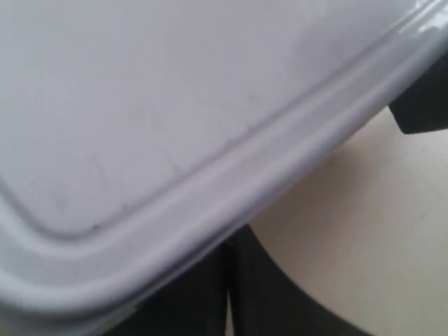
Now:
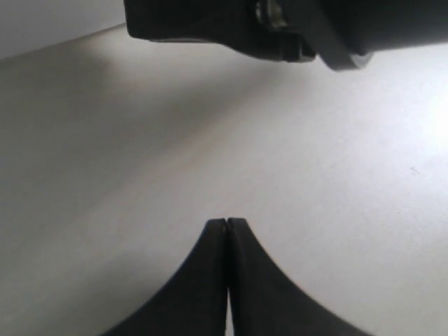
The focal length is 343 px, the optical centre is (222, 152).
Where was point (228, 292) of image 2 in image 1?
on the gripper
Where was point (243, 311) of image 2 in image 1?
on the gripper
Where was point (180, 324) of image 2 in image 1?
on the gripper
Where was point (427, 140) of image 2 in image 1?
out of view
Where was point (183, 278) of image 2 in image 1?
on the gripper
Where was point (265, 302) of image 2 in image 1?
on the gripper
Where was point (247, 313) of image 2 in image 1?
on the gripper
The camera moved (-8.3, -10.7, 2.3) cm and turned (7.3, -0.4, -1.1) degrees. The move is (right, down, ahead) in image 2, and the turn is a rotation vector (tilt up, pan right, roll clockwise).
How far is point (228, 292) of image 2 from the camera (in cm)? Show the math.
Same point in image 1: it moves with the camera, so can't triangulate
Depth by eye ≈ 10.5 cm
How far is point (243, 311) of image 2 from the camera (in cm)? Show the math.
Same point in image 1: it moves with the camera, so can't triangulate
Depth by eye ≈ 6.6 cm
